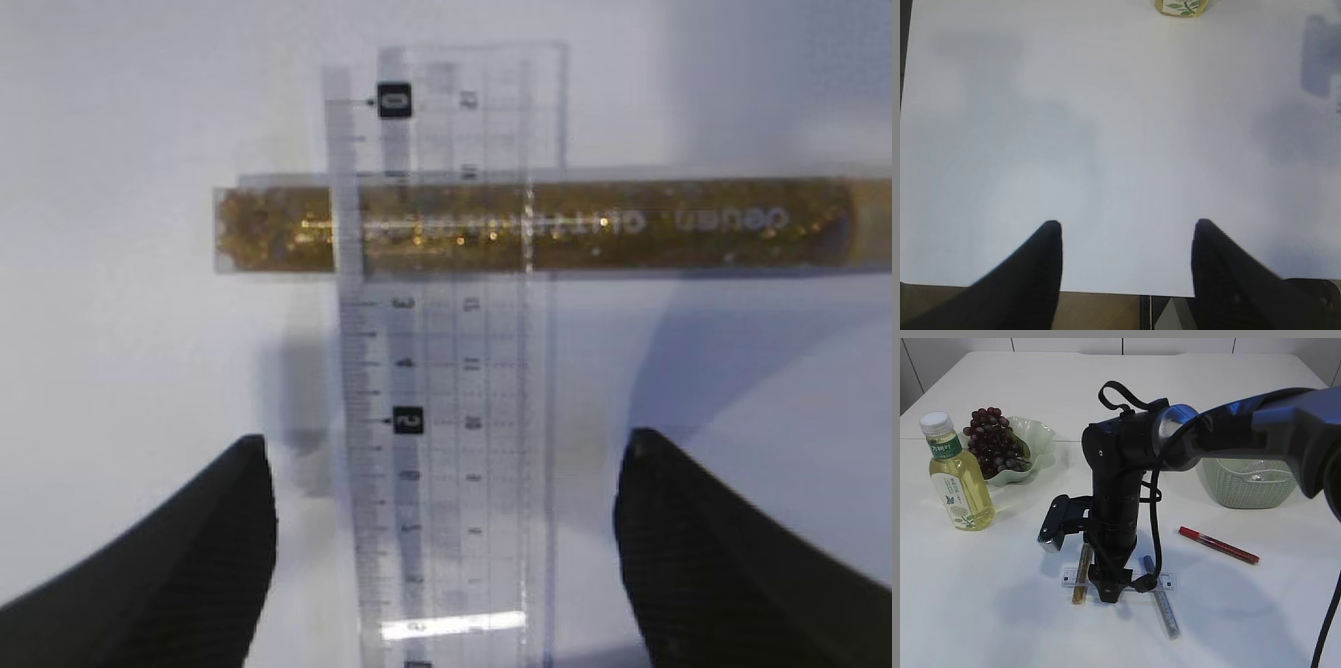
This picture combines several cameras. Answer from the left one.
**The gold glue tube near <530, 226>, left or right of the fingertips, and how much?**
Right by 1.4 cm.

